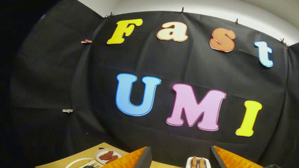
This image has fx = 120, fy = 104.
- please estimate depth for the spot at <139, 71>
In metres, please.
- Roughly 0.848 metres from the viewpoint.
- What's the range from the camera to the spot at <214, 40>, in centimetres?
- About 76.1 centimetres from the camera.
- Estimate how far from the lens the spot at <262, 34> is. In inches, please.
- Close to 25.3 inches.
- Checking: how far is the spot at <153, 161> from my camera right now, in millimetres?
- It's about 639 millimetres away.
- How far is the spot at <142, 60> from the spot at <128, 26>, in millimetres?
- Approximately 490 millimetres.
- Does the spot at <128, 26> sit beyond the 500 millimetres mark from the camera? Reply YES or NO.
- YES
